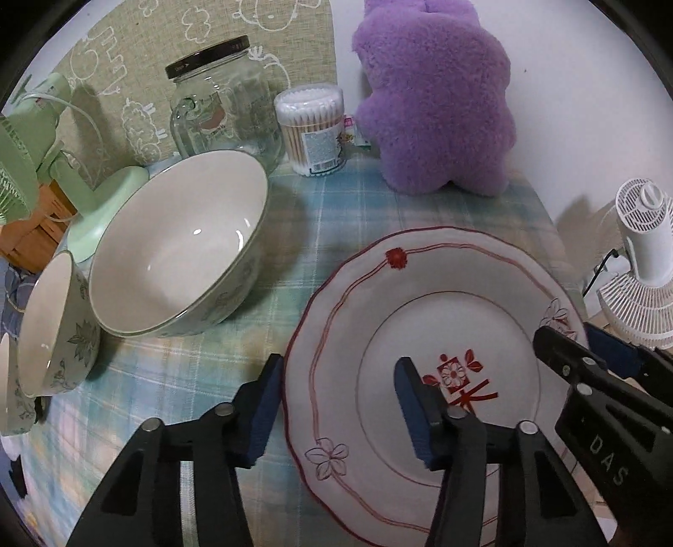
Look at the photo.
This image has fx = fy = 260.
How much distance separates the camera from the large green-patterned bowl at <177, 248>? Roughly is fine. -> Measured from the camera, the large green-patterned bowl at <177, 248> is 6 in away.
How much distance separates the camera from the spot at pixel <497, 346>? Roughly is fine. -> Measured from the camera, the spot at pixel <497, 346> is 5 in away.
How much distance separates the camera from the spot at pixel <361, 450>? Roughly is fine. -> Measured from the camera, the spot at pixel <361, 450> is 4 in away.
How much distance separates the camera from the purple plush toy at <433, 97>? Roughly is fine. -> Measured from the camera, the purple plush toy at <433, 97> is 5 in away.
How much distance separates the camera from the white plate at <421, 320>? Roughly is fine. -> Measured from the camera, the white plate at <421, 320> is 6 in away.
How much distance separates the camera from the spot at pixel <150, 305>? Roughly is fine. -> Measured from the camera, the spot at pixel <150, 305> is 5 in away.
